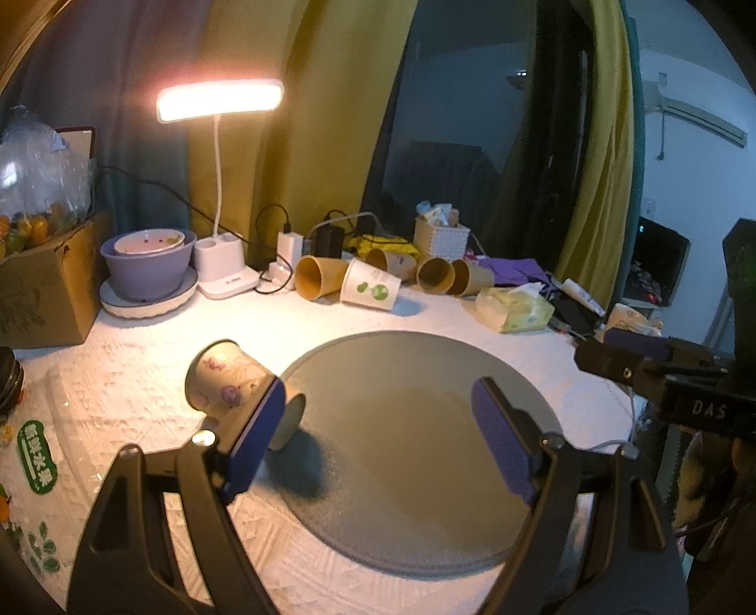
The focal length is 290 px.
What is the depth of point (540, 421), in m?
0.27
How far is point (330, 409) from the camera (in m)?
0.26
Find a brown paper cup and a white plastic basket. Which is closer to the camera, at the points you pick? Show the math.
Brown paper cup: pixel (471, 278), depth ≈ 51.2 cm
White plastic basket: pixel (444, 242), depth ≈ 59.6 cm
Depths: 51.2 < 59.6
Closer: brown paper cup
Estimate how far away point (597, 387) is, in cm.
33.1
